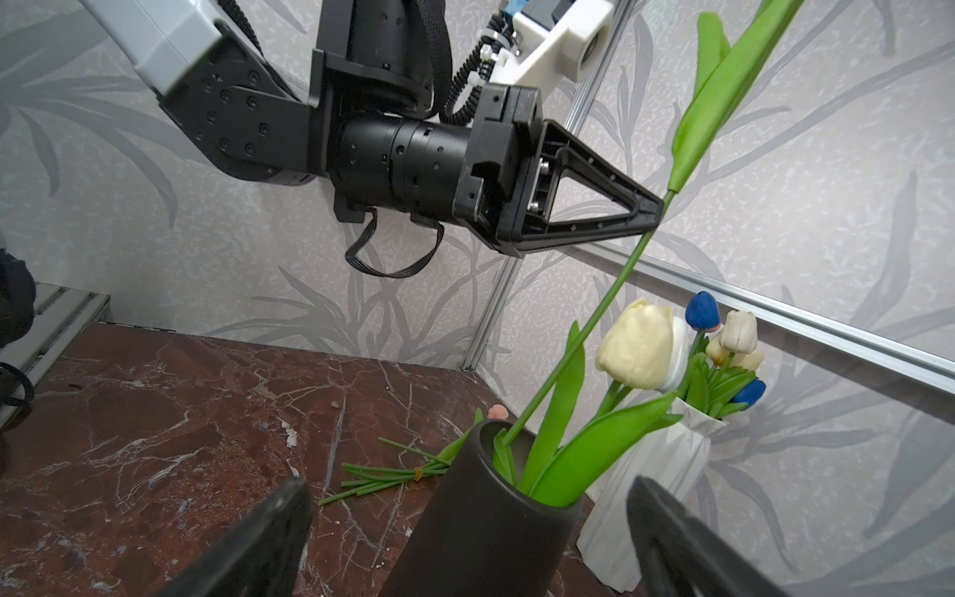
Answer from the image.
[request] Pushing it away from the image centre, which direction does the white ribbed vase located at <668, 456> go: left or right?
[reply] right
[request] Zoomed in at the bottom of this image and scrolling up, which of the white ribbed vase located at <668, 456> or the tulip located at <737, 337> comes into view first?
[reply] the white ribbed vase
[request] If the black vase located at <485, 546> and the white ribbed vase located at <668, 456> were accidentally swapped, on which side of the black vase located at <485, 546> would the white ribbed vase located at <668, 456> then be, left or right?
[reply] left
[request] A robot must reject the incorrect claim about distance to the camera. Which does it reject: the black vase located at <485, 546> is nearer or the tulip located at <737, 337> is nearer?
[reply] the tulip is nearer
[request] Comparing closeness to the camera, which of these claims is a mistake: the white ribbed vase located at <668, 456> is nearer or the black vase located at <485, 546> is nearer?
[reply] the white ribbed vase is nearer
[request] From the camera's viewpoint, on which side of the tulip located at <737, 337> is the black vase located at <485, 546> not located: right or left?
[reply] right
